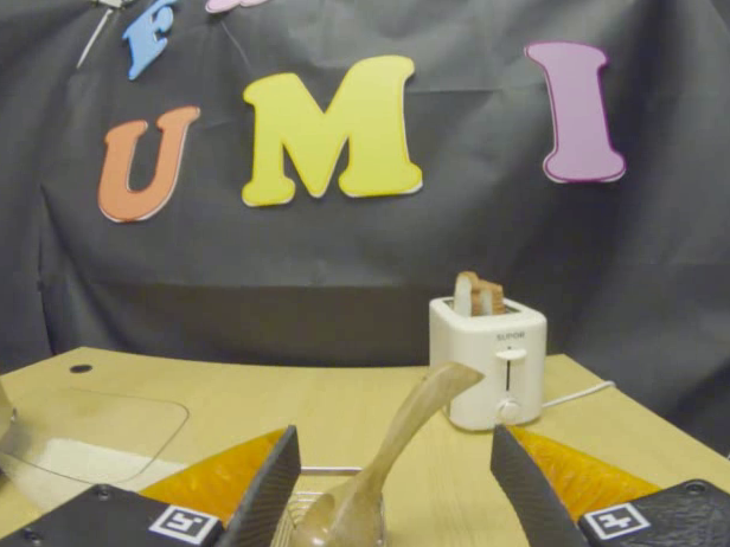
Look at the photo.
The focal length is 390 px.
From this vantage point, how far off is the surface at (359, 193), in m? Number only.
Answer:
0.661
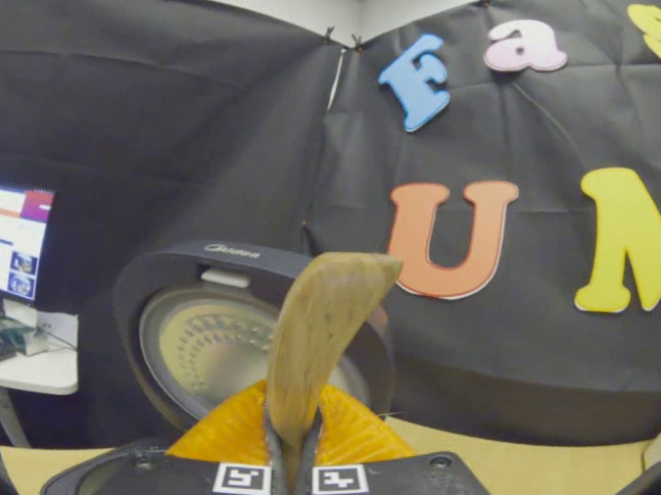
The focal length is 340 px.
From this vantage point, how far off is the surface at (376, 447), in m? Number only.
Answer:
0.086
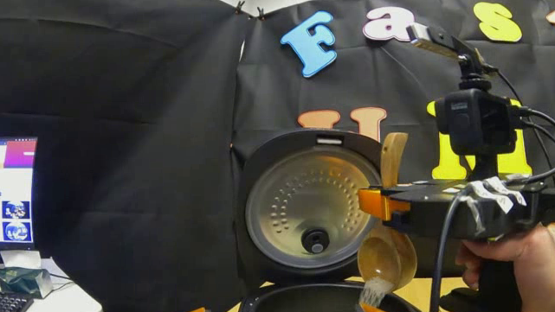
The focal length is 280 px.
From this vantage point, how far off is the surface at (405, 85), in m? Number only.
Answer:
0.815
